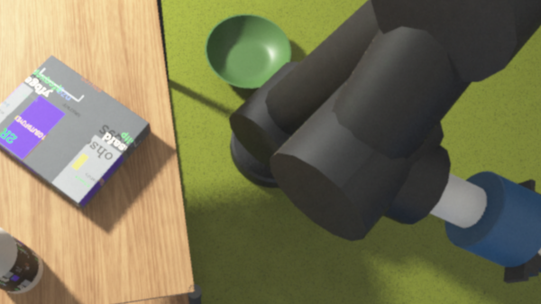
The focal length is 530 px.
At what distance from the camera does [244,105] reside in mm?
712

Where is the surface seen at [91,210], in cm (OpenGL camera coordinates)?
(-18.3, -6.0, -53.1)

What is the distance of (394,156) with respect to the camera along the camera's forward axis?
0.429 meters

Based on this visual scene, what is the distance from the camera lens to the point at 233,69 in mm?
898

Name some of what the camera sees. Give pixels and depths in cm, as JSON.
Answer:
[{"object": "bowl", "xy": [246, 50], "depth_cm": 91.6}, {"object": "box", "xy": [66, 131], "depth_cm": 53.5}]

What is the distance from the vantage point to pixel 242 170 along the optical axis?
0.813m

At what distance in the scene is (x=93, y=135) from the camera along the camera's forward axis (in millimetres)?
537

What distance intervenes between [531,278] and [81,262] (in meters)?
0.670

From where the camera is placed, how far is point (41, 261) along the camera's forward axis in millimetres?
501

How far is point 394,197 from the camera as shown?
0.449m

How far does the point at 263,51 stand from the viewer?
3.013 feet

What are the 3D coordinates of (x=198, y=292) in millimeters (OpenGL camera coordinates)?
(-70, -138, -515)
